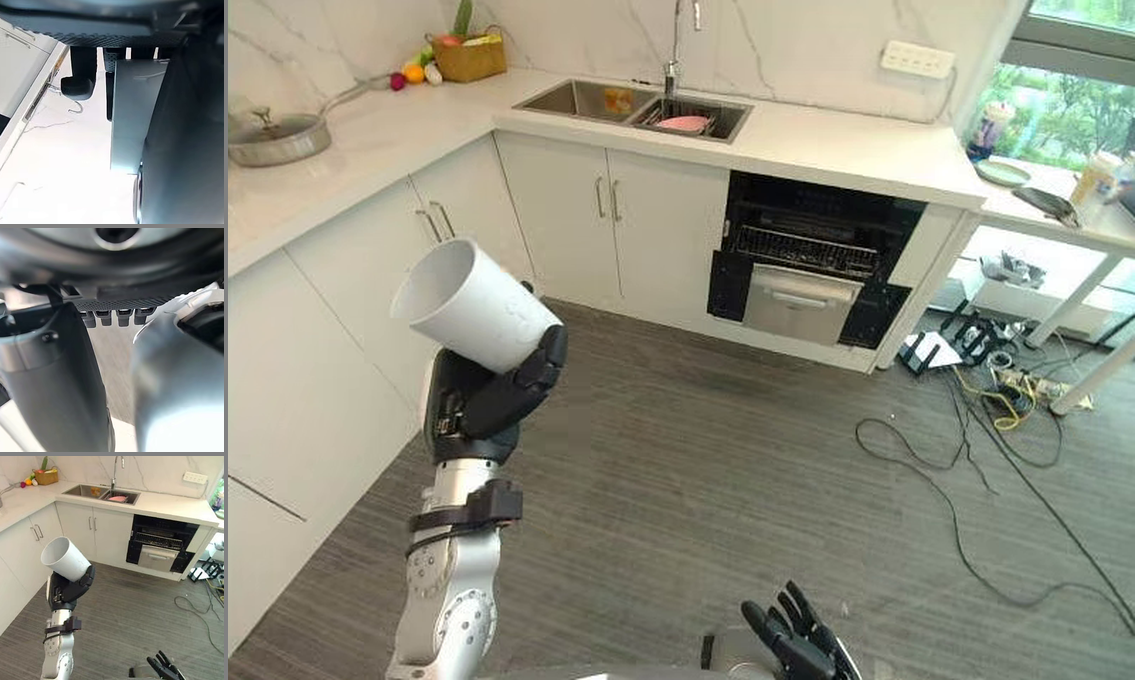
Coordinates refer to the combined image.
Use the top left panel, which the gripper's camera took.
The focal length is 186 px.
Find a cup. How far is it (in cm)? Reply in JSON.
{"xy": [131, 115], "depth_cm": 10.8}
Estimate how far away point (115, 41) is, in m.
0.09
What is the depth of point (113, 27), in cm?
5.6
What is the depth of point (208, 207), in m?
0.06
